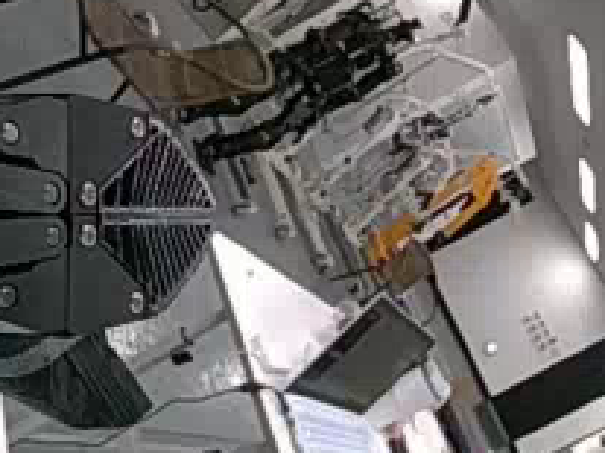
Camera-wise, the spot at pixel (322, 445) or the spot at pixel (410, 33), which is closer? The spot at pixel (322, 445).
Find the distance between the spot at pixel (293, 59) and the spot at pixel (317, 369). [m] Approx. 2.42 m.
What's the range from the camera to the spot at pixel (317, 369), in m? Approx. 1.09 m.
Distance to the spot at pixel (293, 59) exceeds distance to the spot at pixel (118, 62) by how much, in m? Approx. 1.26 m.
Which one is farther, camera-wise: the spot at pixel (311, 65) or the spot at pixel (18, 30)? The spot at pixel (311, 65).
